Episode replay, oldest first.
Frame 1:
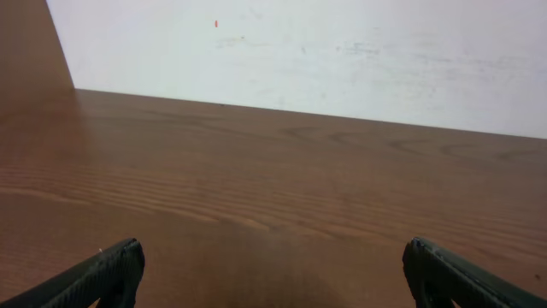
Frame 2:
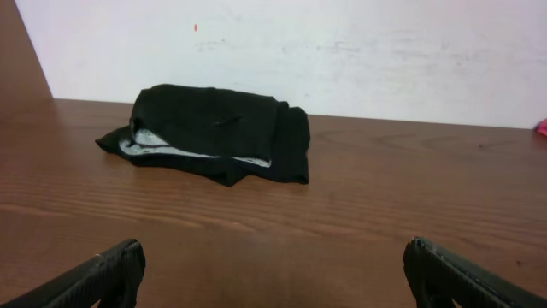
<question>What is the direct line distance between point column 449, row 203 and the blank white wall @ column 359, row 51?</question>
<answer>32.7 cm</answer>
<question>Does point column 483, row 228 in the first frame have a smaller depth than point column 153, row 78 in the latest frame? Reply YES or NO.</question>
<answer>YES</answer>
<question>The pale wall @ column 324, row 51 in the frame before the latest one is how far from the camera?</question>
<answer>54.7 cm</answer>
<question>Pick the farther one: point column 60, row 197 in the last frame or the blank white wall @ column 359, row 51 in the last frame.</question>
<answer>The blank white wall @ column 359, row 51 in the last frame</answer>
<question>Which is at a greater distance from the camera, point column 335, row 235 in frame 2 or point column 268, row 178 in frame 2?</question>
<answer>Point column 268, row 178 in frame 2</answer>
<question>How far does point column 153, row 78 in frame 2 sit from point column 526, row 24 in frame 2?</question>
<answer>73.2 cm</answer>
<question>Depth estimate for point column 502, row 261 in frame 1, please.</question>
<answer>30.5 cm</answer>
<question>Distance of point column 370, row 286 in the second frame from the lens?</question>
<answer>26.7 cm</answer>
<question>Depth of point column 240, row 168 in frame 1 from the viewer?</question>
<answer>42.0 cm</answer>
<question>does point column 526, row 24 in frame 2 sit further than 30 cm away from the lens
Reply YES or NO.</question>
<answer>YES</answer>
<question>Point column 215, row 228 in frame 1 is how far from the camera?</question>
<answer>31.6 cm</answer>
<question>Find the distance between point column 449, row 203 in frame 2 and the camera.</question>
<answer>37.6 cm</answer>
